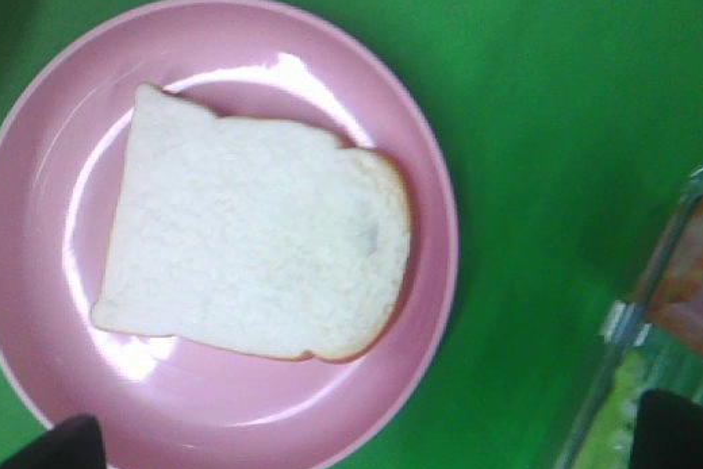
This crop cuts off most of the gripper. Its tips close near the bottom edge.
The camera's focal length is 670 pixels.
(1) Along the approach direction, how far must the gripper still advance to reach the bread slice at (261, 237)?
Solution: Approx. 0.172 meters.
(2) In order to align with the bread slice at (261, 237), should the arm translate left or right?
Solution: For the bread slice at (261, 237), it's left.
